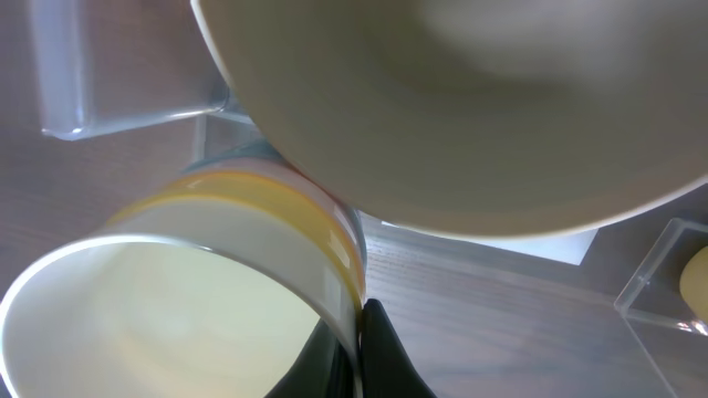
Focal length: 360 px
how far apart the big cream bowl at pixel (465, 111) and the spot at pixel (364, 355)
Answer in centimeters.
~13.0 cm
what is distance of the big cream bowl at pixel (465, 111) to the camera
Answer in centimeters.
~16.4 cm
How much depth separates the spot at pixel (378, 346) from the spot at pixel (268, 48)? Answer in centimeters.
~6.1 cm
Which of the spot at pixel (698, 234) and the cup at pixel (165, 299) is at the front, depth-wise?
the cup at pixel (165, 299)
Can you tell how far the spot at pixel (593, 334) is from the camera? Answer in centimeters.
~24.5 cm
how far away is the spot at pixel (593, 334) from the cup at pixel (165, 299)
Answer in centimeters.
~26.8 cm
Of the two, the spot at pixel (266, 367) and the spot at pixel (364, 355), which is closest to the camera?
the spot at pixel (364, 355)
